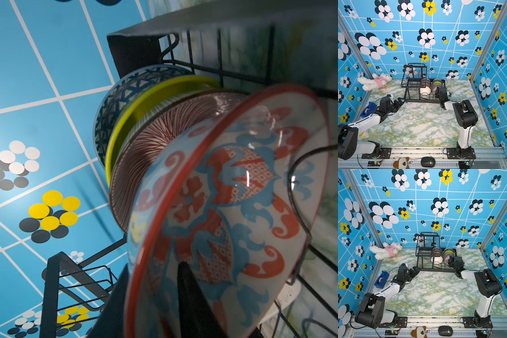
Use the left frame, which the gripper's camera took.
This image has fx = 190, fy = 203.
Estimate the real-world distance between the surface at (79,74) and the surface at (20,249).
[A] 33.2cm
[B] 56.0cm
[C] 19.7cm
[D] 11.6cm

A

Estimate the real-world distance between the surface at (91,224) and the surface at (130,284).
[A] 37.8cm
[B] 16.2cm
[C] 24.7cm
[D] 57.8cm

A

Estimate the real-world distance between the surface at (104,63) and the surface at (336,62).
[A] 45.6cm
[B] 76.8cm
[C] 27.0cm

C

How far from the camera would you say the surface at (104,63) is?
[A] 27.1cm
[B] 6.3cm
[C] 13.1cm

A

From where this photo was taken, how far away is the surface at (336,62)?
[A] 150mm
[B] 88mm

B

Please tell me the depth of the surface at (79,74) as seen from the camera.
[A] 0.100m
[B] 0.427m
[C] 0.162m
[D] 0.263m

D

